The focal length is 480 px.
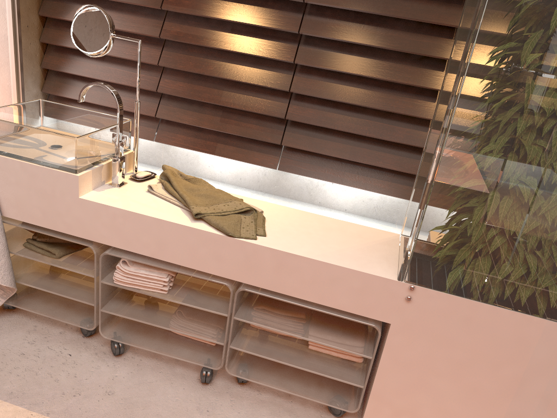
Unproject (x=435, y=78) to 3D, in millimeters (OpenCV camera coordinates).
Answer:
(992, -824, 3050)

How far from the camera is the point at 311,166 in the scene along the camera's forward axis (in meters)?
3.47

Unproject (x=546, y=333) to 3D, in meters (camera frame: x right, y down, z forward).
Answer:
(0.76, 0.35, 1.37)

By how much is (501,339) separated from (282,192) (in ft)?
8.12

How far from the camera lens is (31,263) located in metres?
1.96

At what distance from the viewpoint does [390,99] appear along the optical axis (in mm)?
3168

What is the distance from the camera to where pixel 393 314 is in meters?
1.47

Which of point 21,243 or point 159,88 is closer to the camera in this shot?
point 21,243

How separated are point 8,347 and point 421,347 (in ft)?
4.82

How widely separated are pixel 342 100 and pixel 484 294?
2083 millimetres

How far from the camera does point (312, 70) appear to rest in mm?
3278

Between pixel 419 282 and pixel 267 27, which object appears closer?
pixel 419 282

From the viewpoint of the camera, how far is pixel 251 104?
3.41m

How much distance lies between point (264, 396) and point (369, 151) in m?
2.03

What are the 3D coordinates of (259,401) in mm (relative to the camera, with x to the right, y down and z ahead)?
(-67, 688, 1720)

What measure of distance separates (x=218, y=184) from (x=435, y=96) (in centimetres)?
172

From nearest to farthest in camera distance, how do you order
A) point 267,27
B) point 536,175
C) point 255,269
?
point 536,175 < point 255,269 < point 267,27

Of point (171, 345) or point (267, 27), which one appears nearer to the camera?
point (171, 345)

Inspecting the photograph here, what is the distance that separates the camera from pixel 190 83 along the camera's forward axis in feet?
11.5

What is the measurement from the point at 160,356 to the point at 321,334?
2.16ft

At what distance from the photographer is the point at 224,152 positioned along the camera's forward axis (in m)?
3.58

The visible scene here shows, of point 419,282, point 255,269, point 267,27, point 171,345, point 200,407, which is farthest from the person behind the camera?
point 267,27

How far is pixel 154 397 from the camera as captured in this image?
5.48ft
